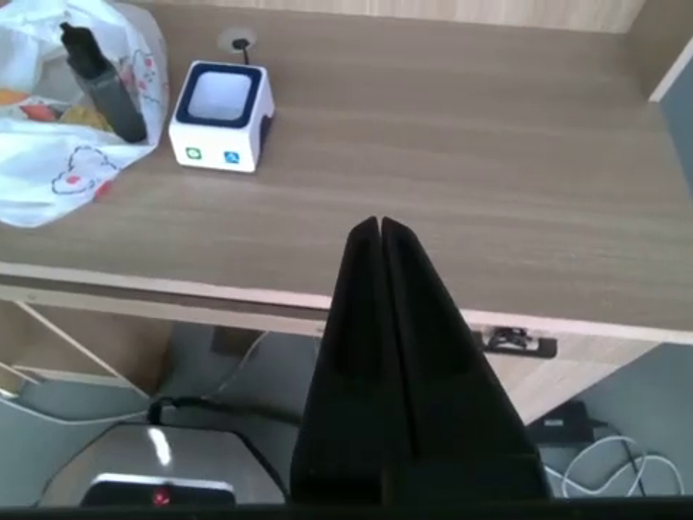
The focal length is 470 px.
Can you measure the scanner located at (220,117) to the spot at (669,383), in cm?
about 128.4 centimetres

Can you measure the spot at (562,452) to the spot at (327,191), in cm?
about 95.7 centimetres

Can you measure the spot at (100,422) to the spot at (267,395), in cm?
about 38.8 centimetres

Can you measure the spot at (432,65) to the spot at (592,265), in cm?
about 35.1 centimetres

Can you see whether the scanner located at (220,117) or the spot at (267,395) is farther from the camera?
the spot at (267,395)

